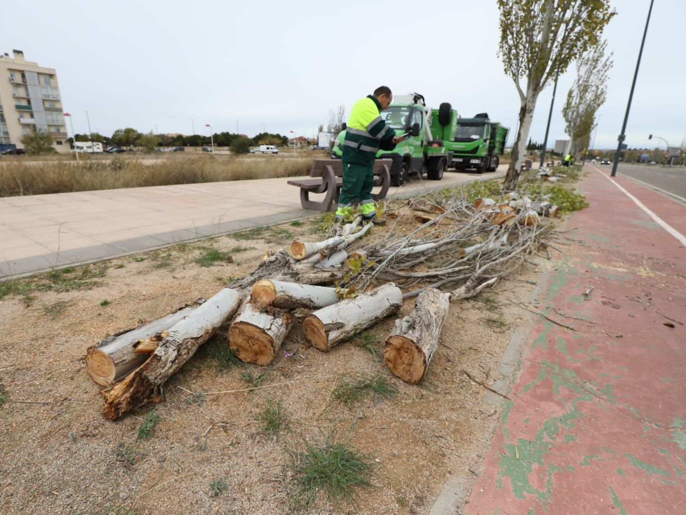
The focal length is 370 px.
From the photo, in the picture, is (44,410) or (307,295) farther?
(307,295)

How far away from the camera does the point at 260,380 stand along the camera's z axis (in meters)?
2.44

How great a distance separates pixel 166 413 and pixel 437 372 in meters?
1.79

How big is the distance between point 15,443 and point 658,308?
533 centimetres

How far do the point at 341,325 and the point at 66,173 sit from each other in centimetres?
1074

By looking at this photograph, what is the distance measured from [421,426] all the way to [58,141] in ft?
280

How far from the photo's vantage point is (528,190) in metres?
10.9

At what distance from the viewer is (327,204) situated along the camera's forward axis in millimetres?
7629

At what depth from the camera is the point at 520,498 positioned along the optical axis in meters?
1.79

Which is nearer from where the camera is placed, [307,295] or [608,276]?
[307,295]

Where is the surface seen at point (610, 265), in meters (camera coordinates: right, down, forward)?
(3.63, 0.11, 5.23)

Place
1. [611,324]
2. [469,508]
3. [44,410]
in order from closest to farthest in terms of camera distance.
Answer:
1. [469,508]
2. [44,410]
3. [611,324]

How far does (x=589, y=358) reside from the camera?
2.98 metres

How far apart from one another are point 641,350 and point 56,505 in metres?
3.98

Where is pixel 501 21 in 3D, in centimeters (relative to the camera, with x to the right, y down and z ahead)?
(452, -676, 1085)

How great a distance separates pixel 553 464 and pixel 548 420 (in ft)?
1.14

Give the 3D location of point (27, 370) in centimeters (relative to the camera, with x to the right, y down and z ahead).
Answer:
(-207, 74, 234)

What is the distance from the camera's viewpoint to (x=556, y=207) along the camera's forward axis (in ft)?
27.2

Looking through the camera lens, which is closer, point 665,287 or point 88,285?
point 88,285

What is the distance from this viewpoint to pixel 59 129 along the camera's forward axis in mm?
66422

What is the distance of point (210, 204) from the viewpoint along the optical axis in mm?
8371

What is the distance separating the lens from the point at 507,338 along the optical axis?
322cm

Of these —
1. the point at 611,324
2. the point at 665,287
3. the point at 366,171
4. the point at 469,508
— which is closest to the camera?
the point at 469,508
